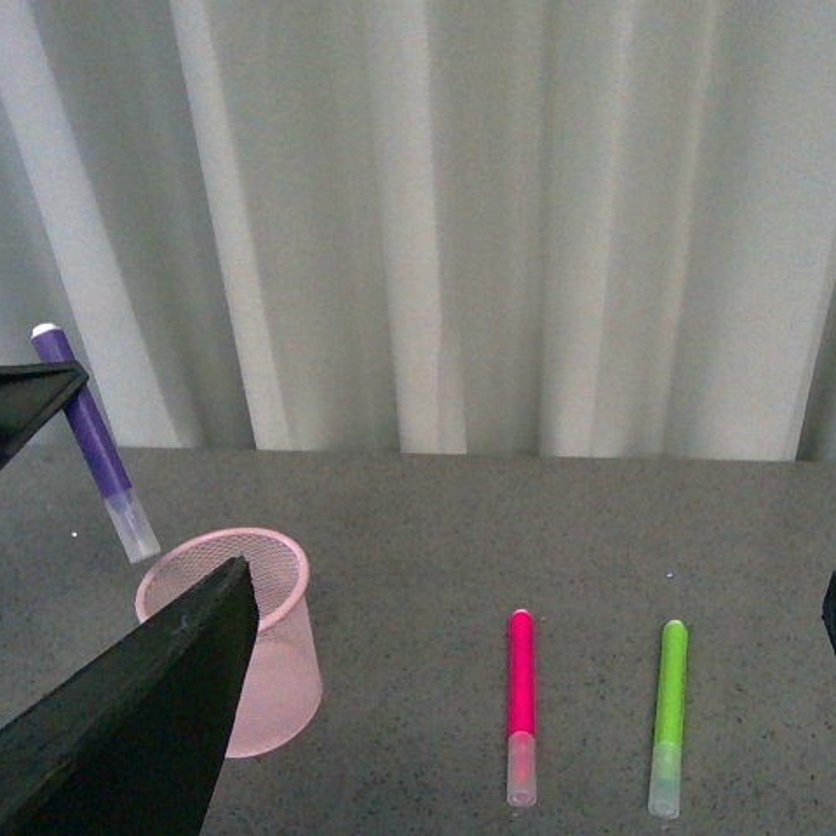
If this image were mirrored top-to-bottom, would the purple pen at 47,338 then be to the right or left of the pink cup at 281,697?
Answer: Left.
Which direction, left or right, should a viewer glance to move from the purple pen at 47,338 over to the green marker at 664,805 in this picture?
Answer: Right.
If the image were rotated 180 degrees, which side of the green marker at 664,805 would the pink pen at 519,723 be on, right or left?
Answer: Right.
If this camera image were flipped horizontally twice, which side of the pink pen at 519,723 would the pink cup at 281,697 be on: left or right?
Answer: Left.
